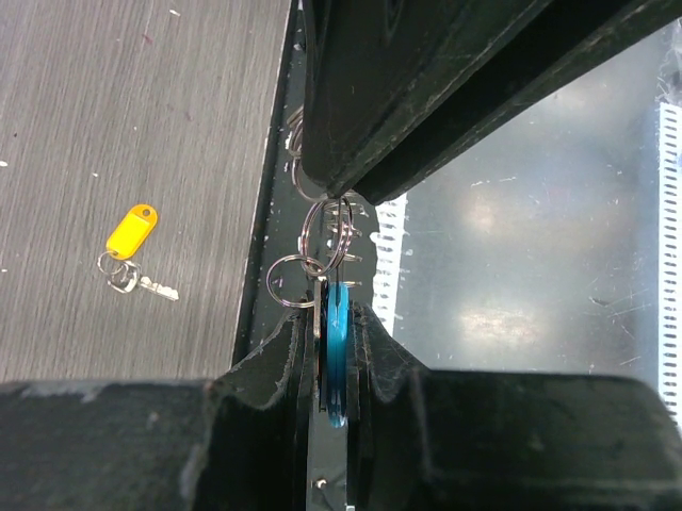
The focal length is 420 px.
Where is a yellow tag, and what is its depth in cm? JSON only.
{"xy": [133, 229], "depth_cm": 32.6}
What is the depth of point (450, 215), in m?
0.415
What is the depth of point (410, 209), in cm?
40.3
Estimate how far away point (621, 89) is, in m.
0.504
